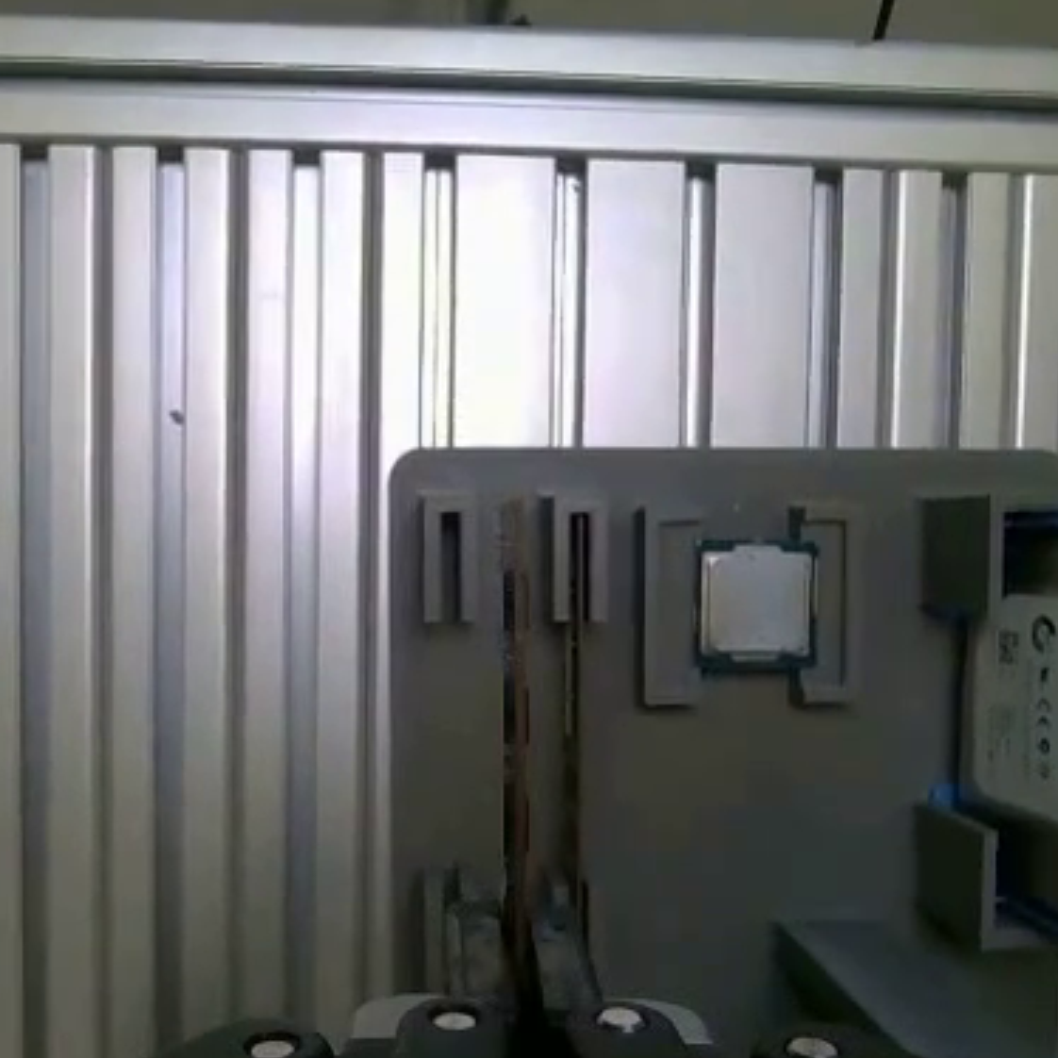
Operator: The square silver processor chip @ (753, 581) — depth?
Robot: The depth is 0.320 metres.
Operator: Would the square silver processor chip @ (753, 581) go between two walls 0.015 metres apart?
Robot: No.
